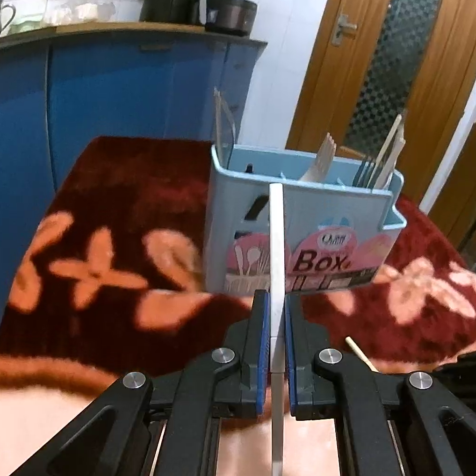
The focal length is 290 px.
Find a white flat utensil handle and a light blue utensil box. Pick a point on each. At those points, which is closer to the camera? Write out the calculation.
White flat utensil handle: pixel (277, 241), depth ≈ 12.8 cm
Light blue utensil box: pixel (305, 231), depth ≈ 22.3 cm
Depths: 12.8 < 22.3
Answer: white flat utensil handle
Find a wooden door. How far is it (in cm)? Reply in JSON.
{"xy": [389, 44], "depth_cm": 119.9}
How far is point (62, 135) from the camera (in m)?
0.500
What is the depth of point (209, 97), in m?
1.134
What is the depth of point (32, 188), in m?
0.461
